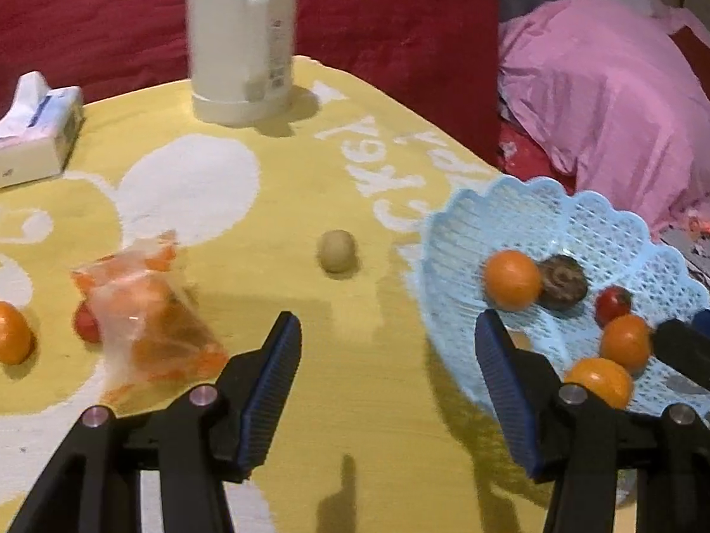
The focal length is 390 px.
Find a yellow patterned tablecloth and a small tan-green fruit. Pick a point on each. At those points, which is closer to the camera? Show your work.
Yellow patterned tablecloth: at (329, 371), depth ≈ 20.3 cm
Small tan-green fruit: at (336, 250), depth ≈ 25.1 cm
Comparison: 20.3 < 25.1
Closer: yellow patterned tablecloth
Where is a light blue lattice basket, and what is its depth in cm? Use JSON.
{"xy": [601, 231], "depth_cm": 27.5}
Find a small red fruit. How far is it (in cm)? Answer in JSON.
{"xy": [86, 322], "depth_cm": 17.2}
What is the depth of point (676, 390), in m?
0.180
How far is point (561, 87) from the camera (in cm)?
109.9
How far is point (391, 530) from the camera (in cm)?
13.7
